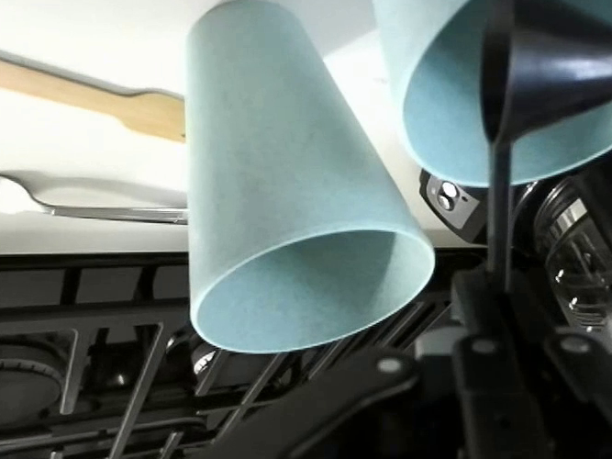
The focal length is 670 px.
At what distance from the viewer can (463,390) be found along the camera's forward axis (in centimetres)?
10.3

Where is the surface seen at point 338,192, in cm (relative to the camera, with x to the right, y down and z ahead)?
(1.1, -1.2, 21.8)

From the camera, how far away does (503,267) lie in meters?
0.157

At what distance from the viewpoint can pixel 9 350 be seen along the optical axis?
1.704 ft

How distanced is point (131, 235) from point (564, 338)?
32.9 cm

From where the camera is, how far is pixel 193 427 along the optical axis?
0.663 metres

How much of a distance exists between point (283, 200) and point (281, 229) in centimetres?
1.1

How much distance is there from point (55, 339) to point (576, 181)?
1.280ft

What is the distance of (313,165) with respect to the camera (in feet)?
0.738

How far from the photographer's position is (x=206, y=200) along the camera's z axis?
23.3 centimetres

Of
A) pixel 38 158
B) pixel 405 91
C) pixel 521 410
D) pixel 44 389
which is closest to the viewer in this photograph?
pixel 521 410

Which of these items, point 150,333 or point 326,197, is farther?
point 150,333

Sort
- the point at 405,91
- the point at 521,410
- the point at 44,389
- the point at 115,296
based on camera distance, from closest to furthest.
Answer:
the point at 521,410 < the point at 405,91 < the point at 115,296 < the point at 44,389

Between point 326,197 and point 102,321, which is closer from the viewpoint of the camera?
point 326,197

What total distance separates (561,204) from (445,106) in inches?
7.77

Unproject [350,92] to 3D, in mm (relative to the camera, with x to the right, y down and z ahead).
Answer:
(24, -73, 360)

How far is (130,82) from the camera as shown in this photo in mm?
317

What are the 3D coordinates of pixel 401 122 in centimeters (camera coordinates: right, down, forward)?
(2.5, -2.8, 17.7)

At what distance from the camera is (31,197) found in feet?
1.190

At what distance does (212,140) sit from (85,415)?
40.6 cm

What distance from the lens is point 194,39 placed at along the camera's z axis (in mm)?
292

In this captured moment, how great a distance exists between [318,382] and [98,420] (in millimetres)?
519

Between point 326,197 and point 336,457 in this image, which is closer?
point 336,457
